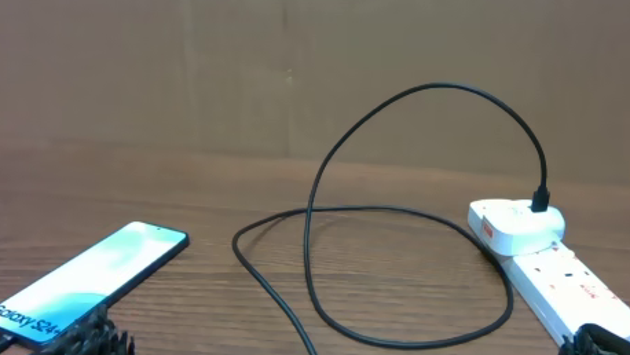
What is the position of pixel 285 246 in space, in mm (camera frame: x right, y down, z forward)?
(-28, 70, 451)

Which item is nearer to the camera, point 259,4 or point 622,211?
point 622,211

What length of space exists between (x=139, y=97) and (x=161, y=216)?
0.24 meters

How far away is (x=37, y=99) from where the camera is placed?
71.1 centimetres

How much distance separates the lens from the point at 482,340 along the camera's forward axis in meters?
0.33

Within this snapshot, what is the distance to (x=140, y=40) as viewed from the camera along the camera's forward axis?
2.082 feet

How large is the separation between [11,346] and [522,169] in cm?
57.8

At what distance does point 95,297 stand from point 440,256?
30.5 cm

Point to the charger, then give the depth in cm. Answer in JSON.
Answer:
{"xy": [519, 226], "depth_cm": 37.8}

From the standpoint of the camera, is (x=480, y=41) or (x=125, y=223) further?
(x=480, y=41)

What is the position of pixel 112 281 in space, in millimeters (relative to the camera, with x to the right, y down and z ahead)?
(-171, 88, 393)

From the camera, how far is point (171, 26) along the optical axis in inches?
24.26

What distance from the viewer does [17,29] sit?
67.0 centimetres

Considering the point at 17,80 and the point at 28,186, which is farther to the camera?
the point at 17,80

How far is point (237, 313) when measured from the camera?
1.209 feet

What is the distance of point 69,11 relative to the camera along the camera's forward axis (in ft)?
2.10

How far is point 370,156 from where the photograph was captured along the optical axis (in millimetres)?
631

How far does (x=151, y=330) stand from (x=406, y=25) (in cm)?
43.6
